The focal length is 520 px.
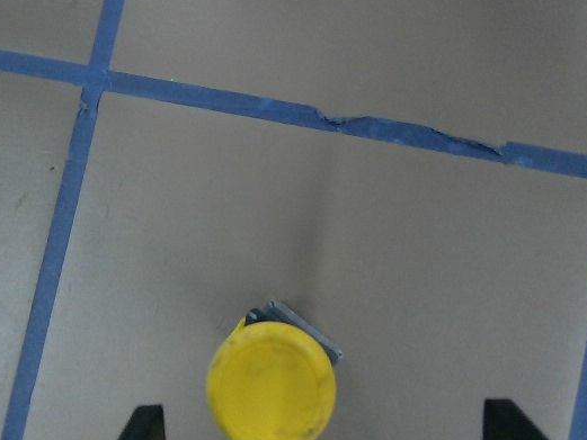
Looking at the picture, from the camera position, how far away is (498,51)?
0.756 feet

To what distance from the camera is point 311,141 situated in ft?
0.77

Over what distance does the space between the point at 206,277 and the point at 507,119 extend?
0.15 metres

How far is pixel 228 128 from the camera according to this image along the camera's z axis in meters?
0.24

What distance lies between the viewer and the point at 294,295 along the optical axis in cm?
23.0

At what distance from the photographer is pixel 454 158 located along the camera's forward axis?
22.9 cm

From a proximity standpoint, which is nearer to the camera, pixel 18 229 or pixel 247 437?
pixel 247 437

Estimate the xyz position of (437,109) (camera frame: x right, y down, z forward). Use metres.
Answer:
(0.063, -0.048, 0.231)

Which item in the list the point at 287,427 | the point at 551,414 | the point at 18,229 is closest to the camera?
the point at 287,427

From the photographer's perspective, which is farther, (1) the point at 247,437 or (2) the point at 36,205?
(2) the point at 36,205

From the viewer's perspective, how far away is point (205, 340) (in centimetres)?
23.1

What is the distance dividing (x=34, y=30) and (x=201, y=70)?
3.32 inches

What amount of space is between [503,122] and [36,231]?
21.6cm

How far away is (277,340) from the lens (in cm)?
16.7

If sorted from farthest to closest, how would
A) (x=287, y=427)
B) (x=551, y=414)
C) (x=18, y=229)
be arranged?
(x=18, y=229)
(x=551, y=414)
(x=287, y=427)

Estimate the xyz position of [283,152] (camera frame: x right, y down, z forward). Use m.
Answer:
(-0.005, -0.030, 0.235)

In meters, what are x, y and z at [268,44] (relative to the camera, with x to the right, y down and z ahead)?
(-0.011, -0.080, 0.238)

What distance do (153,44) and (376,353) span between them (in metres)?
0.17

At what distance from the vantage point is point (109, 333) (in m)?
0.23

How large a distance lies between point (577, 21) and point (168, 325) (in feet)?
0.73

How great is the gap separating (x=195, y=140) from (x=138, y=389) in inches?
4.56

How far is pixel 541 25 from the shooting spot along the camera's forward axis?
9.05 inches
